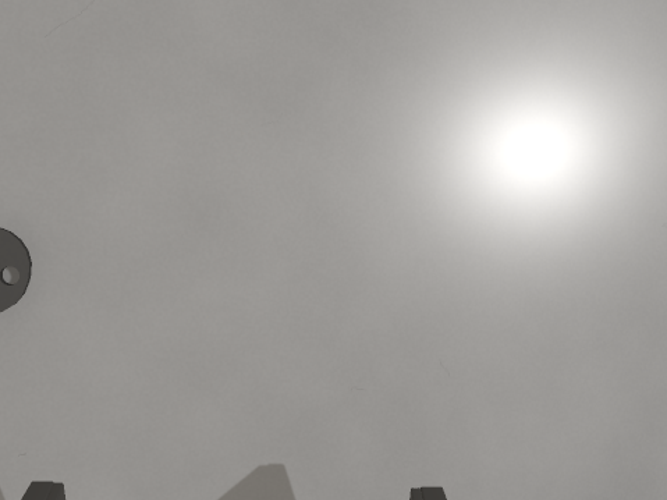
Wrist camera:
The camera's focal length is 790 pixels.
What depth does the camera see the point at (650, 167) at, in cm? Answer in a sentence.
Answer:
The point at (650, 167) sits about 20.1 cm away.
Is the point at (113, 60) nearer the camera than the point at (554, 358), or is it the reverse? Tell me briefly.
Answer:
The point at (113, 60), by the look of it.
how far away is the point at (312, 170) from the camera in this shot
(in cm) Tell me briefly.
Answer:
Close to 18.1 cm.
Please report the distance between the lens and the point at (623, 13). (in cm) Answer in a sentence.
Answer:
It's 19.7 cm away.
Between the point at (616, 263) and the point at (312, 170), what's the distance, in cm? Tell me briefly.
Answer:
Approximately 8.0 cm.
